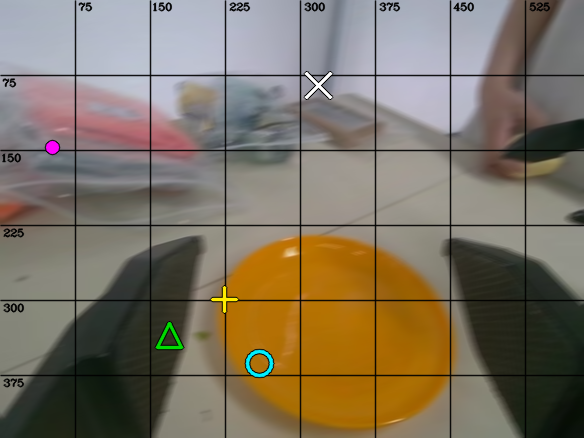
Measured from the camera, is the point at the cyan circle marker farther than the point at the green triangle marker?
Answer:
Yes.
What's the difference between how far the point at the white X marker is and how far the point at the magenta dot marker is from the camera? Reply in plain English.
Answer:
by 61.8 centimeters
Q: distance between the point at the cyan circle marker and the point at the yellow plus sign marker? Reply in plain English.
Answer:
6.1 centimeters or so.
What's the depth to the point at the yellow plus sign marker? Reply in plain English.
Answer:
It's about 29.9 centimeters away.
